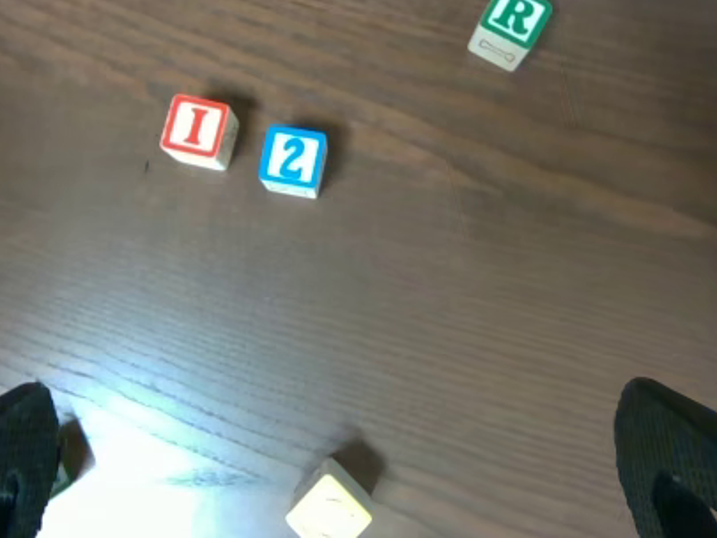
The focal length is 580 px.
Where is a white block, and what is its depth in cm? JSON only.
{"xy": [200, 128], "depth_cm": 29.4}
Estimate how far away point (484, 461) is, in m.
0.296
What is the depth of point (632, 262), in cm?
30.7
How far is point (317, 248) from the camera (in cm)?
31.4
